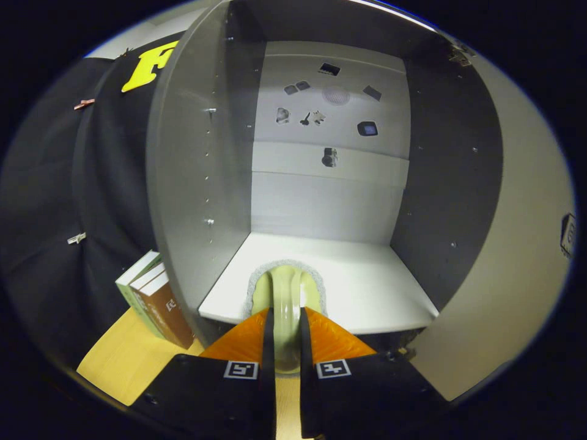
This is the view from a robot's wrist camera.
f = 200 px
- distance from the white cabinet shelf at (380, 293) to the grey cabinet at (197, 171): 11.8 inches
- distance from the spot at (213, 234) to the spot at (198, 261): 2.0 inches
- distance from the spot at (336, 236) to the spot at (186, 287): 13.5 inches
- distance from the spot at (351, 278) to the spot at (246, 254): 7.3 inches
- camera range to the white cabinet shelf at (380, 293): 10.1 inches
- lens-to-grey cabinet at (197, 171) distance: 7.4 inches
